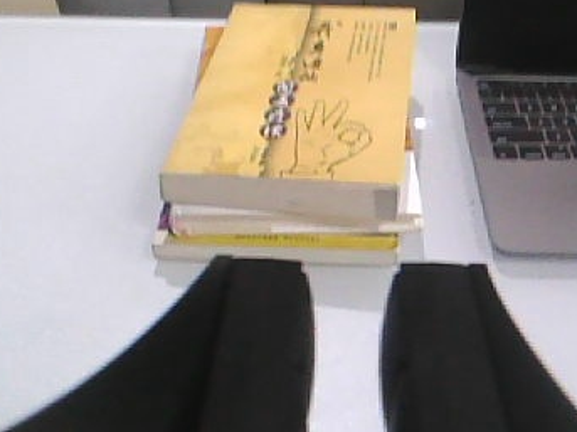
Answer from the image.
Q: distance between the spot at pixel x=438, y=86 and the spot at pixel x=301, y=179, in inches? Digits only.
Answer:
9.0
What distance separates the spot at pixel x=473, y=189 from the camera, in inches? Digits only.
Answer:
22.6
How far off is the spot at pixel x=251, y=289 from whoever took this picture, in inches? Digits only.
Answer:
4.3
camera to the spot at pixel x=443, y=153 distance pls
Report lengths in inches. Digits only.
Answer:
23.8
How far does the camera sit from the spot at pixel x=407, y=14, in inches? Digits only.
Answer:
24.4
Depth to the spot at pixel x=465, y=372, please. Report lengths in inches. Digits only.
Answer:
3.5
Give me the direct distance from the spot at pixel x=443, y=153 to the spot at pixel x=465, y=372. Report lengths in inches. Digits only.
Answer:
20.7
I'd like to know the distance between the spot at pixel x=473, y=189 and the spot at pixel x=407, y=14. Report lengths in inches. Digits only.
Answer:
5.9
